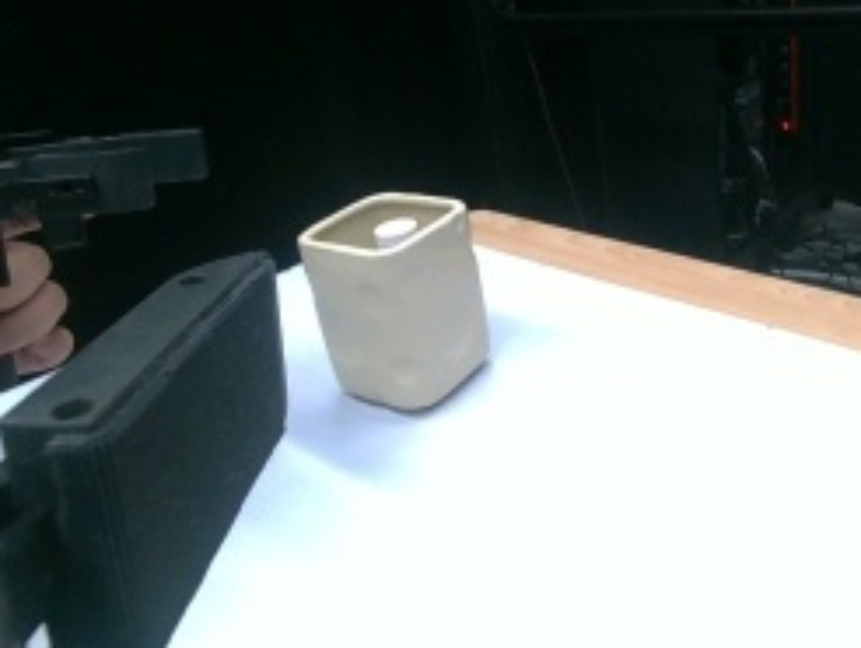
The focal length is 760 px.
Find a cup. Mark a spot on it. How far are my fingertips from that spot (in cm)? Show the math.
Where the fingertips would meet: pixel (571, 286), depth ≈ 11.2 cm
Cup: pixel (400, 302), depth ≈ 41.6 cm
Forward = object depth - fingertip depth = 41.6 - 11.2 = 30.4 cm
Right of the fingertips ≈ -6.9 cm
Down from the fingertips ≈ 2.7 cm
Total distance = √(forward² + right² + down²) = √(30.4² + (-6.9)² + 2.7²) = 31.3 cm
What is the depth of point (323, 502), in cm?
38.5
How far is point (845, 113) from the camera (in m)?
2.05
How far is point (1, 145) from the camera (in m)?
0.34
